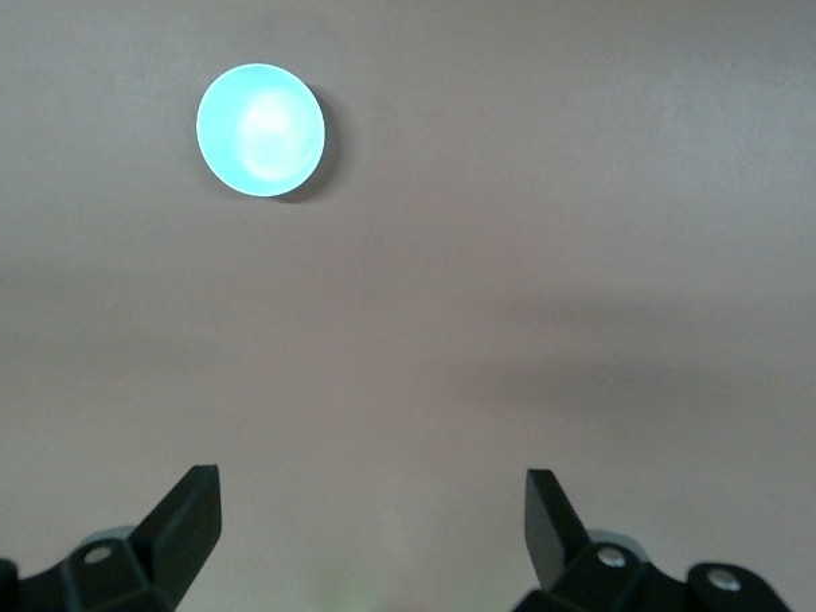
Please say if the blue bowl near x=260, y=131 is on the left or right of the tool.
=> Left
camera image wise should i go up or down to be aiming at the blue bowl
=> Up
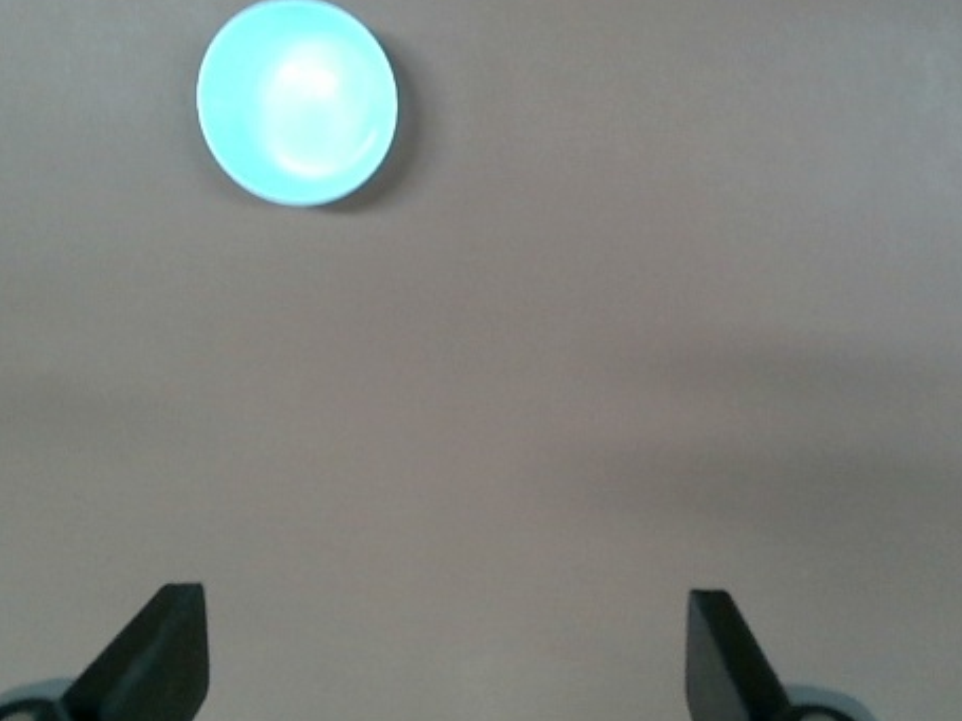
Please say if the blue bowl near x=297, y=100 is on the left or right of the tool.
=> Left
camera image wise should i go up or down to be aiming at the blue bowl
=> Up
